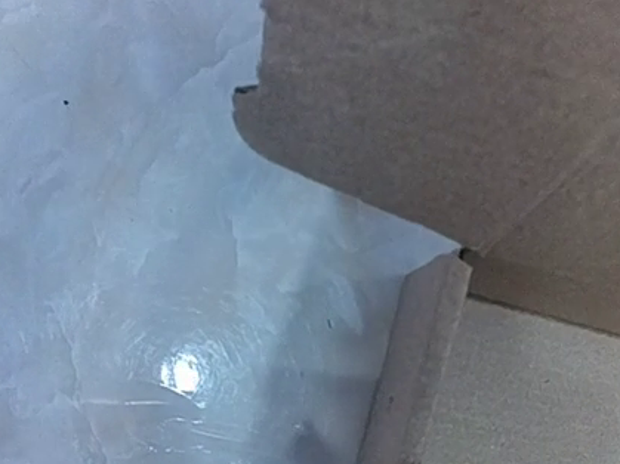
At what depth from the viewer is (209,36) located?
16.0 cm

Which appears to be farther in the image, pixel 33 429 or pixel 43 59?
pixel 43 59

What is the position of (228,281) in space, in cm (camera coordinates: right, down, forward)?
(-2.3, 1.4, 14.6)

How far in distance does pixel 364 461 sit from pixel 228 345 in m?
0.049

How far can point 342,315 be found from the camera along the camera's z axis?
0.145 m

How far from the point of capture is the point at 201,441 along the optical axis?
13.8 centimetres

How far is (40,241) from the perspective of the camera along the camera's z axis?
0.147 meters

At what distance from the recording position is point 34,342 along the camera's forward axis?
14.2cm

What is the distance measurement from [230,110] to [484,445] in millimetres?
126

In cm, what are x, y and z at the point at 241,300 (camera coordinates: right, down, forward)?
(-1.9, 1.9, 14.6)

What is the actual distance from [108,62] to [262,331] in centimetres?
10.0

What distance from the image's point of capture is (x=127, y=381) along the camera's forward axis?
14.1 cm

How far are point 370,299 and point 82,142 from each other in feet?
0.332

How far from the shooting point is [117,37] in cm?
16.0

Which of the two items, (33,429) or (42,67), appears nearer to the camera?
(33,429)

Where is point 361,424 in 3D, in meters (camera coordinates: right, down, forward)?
(0.014, 0.054, 0.140)

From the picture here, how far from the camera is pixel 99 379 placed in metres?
0.141

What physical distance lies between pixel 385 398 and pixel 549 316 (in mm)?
59

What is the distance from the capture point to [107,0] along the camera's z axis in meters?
0.162

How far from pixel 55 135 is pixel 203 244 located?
0.063m
